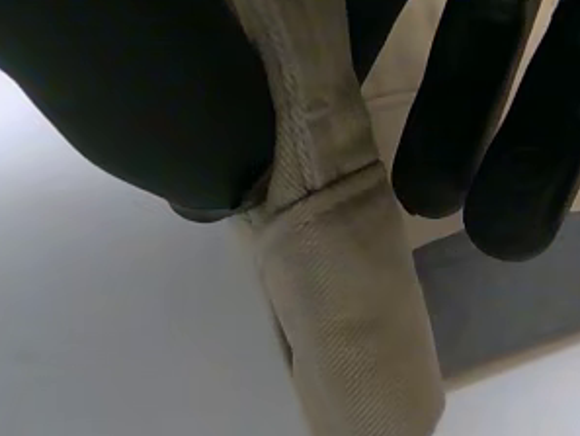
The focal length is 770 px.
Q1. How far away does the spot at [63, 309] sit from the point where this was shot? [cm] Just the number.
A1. 21.2

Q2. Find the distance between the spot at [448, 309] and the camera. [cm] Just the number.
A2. 22.4

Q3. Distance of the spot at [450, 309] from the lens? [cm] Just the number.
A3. 22.4

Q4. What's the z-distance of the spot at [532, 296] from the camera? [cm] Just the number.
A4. 23.1

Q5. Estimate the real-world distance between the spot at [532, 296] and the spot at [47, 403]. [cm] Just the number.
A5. 14.1

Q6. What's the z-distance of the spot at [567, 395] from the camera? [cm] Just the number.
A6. 22.8

